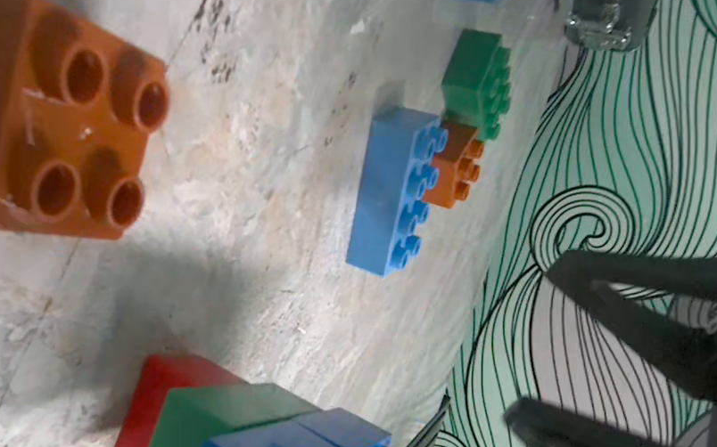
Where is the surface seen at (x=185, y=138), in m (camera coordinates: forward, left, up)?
(0.148, 0.045, 0.020)

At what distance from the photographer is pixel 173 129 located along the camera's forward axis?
5.64 inches

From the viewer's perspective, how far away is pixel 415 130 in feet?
0.87

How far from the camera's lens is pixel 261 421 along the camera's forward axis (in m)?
0.14

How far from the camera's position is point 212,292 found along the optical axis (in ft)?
0.60

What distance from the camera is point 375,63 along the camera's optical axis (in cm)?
25.2

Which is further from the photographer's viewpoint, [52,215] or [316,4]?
[316,4]

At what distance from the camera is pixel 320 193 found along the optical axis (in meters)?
0.24

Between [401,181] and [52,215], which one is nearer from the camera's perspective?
[52,215]

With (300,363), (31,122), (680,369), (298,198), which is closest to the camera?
(31,122)

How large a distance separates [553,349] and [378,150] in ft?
1.95

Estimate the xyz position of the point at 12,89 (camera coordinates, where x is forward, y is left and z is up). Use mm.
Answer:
(77, 48, 18)

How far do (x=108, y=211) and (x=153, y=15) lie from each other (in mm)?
52

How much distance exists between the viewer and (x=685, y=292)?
0.23 metres

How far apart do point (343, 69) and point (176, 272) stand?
0.10 metres

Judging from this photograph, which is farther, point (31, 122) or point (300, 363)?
point (300, 363)

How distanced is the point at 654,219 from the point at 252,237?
0.67 m

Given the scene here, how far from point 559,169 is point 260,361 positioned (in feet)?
2.06

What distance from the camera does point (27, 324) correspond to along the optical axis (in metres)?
0.11

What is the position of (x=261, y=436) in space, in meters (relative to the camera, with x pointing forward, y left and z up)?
(0.133, 0.022, -0.046)

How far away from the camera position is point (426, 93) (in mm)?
327

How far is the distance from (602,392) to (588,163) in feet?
0.82

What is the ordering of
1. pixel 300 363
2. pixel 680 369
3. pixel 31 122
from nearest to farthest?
pixel 31 122 → pixel 680 369 → pixel 300 363
